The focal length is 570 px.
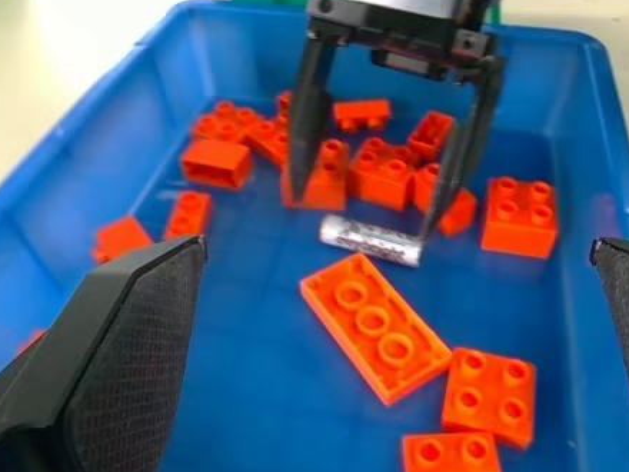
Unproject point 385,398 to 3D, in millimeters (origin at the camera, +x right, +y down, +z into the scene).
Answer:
(26, 59, 206)

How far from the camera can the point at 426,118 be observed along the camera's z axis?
0.300 meters

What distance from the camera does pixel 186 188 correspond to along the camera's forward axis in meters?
0.294

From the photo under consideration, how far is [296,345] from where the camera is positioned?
228 millimetres

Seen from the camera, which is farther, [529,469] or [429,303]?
[429,303]

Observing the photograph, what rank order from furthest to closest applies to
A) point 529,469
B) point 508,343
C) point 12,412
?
point 508,343
point 529,469
point 12,412

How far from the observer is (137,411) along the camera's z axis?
0.073 meters

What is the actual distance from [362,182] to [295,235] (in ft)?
0.138

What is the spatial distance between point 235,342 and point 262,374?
1.9 cm

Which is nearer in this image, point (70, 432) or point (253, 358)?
point (70, 432)

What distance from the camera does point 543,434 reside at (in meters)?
0.195

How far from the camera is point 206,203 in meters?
0.272

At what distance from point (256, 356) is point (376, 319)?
4.9cm

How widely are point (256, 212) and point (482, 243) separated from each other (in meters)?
0.108

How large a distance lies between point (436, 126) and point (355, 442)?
0.564 feet

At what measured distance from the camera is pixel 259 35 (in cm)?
31.7

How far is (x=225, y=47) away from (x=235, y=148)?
73 millimetres

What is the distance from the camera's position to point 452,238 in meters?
0.259

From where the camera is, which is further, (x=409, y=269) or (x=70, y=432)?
(x=409, y=269)

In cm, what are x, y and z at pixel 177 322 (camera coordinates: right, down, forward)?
(-2.1, 1.3, 8.9)

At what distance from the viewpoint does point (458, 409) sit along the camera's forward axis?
7.55 inches

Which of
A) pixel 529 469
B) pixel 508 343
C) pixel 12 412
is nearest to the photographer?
pixel 12 412

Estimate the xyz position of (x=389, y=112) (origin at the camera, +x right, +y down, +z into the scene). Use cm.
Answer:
(4.4, -7.2, 32.4)
